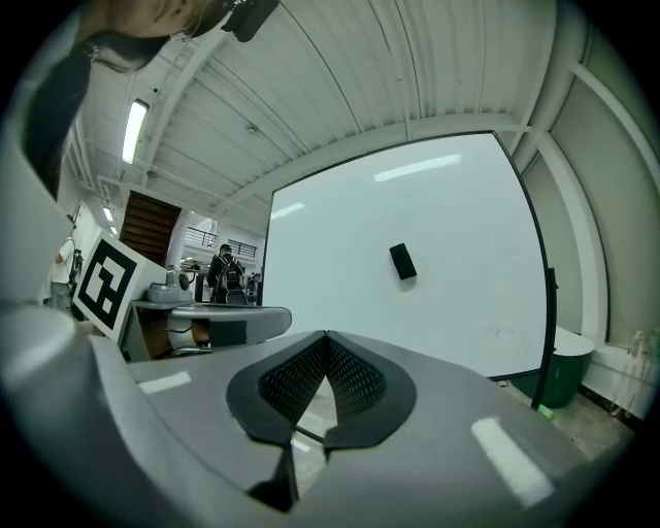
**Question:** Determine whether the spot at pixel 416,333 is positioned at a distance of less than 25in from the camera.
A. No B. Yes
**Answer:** B

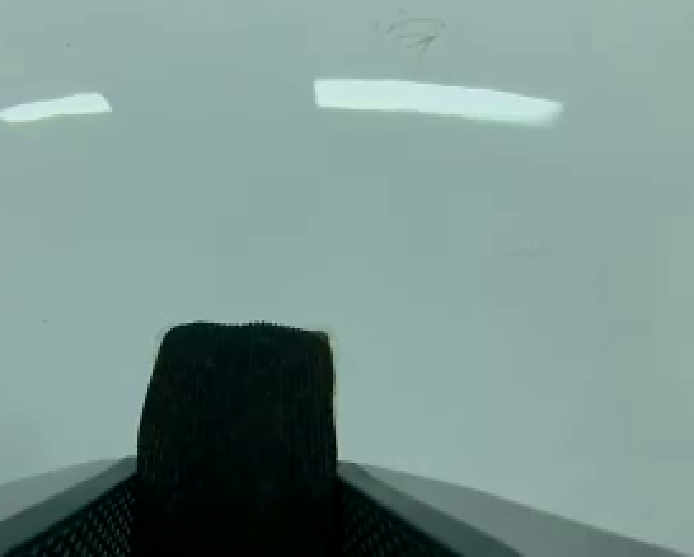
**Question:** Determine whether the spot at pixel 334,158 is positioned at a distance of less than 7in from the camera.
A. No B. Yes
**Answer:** A

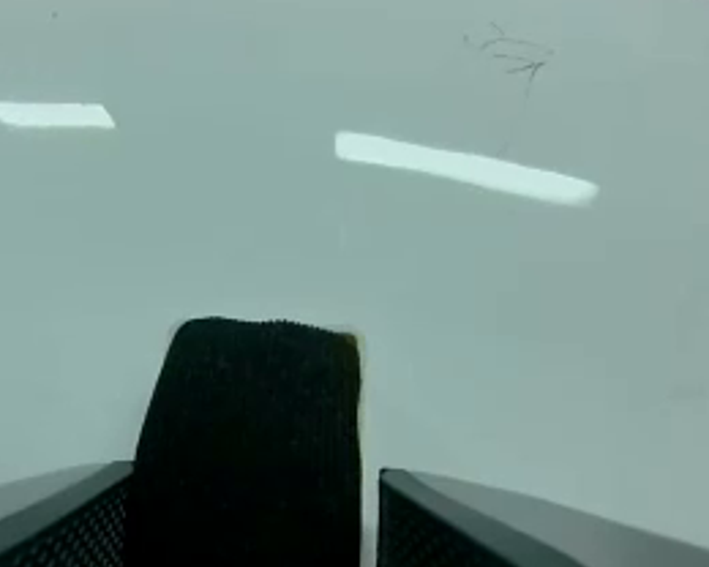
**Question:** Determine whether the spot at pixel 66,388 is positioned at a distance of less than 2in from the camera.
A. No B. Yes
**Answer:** A

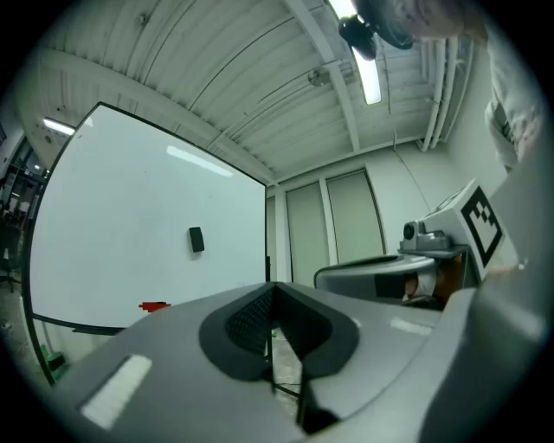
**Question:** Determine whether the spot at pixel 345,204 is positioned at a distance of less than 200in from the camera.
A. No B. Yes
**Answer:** B

